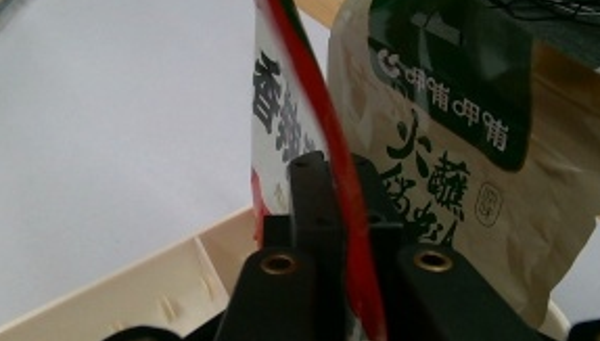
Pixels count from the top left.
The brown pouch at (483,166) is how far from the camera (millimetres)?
149 millimetres.
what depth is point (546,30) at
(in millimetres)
1589 millimetres.
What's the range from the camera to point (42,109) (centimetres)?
35.6 centimetres.
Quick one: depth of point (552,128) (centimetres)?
11.8 centimetres.
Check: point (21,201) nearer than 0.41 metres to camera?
Yep.
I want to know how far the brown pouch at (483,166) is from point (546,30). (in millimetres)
1719 millimetres.
